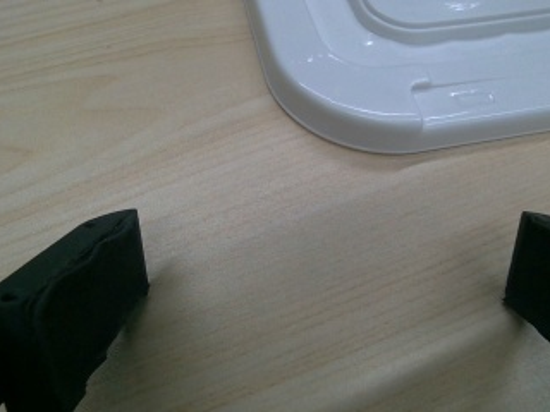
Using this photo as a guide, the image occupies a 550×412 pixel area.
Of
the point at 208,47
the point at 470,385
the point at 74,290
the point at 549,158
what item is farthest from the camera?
the point at 208,47

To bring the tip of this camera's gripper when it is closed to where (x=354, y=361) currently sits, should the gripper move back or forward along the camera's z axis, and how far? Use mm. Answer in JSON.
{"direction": "back", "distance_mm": 22}

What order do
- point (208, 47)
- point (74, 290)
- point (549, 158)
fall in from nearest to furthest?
point (74, 290) < point (549, 158) < point (208, 47)

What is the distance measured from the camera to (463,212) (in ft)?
0.35

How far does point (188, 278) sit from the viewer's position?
4.03 inches

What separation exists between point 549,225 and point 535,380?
1.65 inches

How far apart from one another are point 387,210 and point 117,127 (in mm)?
90

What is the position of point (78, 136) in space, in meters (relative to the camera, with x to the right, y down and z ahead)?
(-0.064, -0.023, 0.124)

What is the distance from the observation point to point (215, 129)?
4.83 inches

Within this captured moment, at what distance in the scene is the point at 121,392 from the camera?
0.09 m

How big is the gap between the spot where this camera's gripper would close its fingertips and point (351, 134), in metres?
0.03

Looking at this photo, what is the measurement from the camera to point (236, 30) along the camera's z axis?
14.2 cm

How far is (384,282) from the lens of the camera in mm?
99

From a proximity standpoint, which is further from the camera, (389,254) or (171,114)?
(171,114)

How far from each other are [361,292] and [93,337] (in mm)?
63

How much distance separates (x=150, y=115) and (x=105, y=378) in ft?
0.26

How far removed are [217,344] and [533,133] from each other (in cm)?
11.6

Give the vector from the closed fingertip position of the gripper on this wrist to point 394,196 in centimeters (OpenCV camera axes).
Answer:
(2.1, -1.0, -0.3)

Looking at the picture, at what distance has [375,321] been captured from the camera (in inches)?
3.74

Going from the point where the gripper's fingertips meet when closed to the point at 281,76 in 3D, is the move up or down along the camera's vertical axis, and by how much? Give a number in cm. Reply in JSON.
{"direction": "up", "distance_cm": 4.9}

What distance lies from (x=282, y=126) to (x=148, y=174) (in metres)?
0.04

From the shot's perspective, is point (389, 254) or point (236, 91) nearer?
point (389, 254)

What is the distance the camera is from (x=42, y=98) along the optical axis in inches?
5.18

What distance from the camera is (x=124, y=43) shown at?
14.1 centimetres

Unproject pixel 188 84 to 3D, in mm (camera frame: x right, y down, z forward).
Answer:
(-30, -42, 131)

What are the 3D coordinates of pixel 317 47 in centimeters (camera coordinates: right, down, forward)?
(1.4, -5.1, 12.0)
